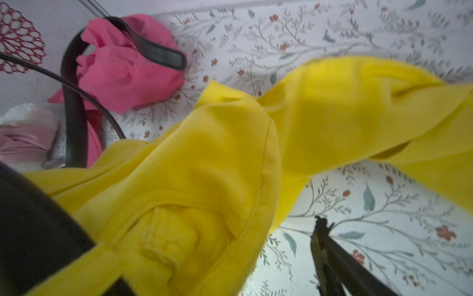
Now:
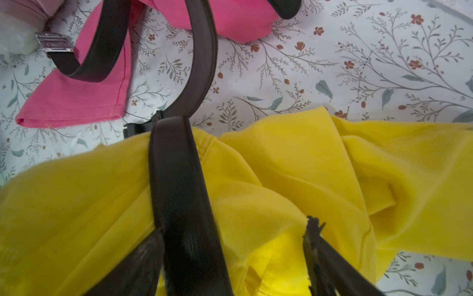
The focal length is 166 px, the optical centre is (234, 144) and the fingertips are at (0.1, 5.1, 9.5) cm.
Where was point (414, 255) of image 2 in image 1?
[339, 186]
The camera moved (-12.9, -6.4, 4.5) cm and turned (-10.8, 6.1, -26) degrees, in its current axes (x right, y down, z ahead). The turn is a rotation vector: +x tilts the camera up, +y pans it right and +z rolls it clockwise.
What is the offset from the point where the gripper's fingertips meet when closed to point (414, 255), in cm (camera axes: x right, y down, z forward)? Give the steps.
Same point in image 1: (339, 186)
Lens distortion: small
With the camera's turn undone = (339, 186) rotated by (10.8, -6.1, 26) degrees = (293, 187)
Shift in x = 293 − 414 = -121 px
Pixels from centre = 293 − 234 = 59 px
Depth = (focal length × move right − pixels from centre × move ahead) / shift = (166 × (-12.9) − 59 × 4.5) / (-121) = (-2141.4 − 265.5) / (-121) = -2406.9 / (-121) = 19.9 cm
Right of the camera ≈ 21.7 cm
Down from the camera ≈ 12.4 cm
Offset = (right, down, depth) − fingertips = (21.7, 12.4, 19.9) − (0.1, 5.1, 9.5) = (21.6, 7.3, 10.4) cm
Between the fingers? no
